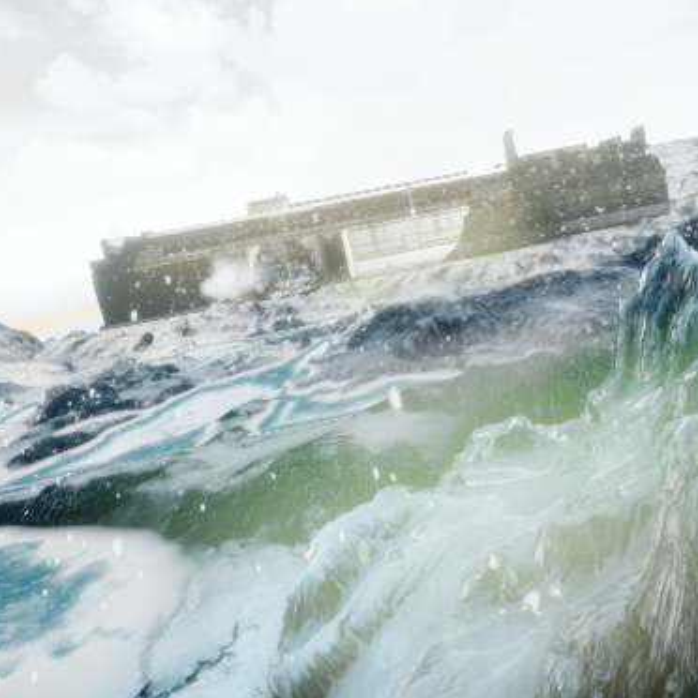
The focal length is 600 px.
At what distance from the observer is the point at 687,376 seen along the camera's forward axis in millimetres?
5007

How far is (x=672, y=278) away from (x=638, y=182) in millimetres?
28986

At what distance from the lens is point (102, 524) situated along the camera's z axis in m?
11.5

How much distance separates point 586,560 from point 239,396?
15.6 meters

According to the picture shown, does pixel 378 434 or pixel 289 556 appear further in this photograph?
pixel 378 434

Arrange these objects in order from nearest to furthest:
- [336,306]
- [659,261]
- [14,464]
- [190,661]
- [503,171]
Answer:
1. [659,261]
2. [190,661]
3. [14,464]
4. [336,306]
5. [503,171]

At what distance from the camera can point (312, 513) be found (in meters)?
9.14

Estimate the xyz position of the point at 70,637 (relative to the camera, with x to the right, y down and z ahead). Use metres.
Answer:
(-3.48, 3.66, 8.67)

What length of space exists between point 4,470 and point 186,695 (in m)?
12.0

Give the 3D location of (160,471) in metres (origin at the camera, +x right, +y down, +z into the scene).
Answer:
(-3.52, 2.31, 12.51)

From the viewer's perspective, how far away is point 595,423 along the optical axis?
6.74 m

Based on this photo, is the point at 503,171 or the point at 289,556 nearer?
the point at 289,556

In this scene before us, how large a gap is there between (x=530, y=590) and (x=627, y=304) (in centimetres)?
359

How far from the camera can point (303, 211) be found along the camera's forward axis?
36.1m

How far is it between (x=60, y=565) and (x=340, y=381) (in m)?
8.12

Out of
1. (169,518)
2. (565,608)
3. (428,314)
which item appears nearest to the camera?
(565,608)

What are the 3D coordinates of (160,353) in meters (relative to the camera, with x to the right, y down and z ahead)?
(-8.14, 0.07, 28.52)

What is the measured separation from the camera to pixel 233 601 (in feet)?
26.3

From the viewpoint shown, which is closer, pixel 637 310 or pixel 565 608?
pixel 565 608

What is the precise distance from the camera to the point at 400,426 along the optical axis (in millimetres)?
11175

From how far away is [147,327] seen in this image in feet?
107

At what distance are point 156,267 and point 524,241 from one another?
20487 mm

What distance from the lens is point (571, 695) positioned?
3723 mm
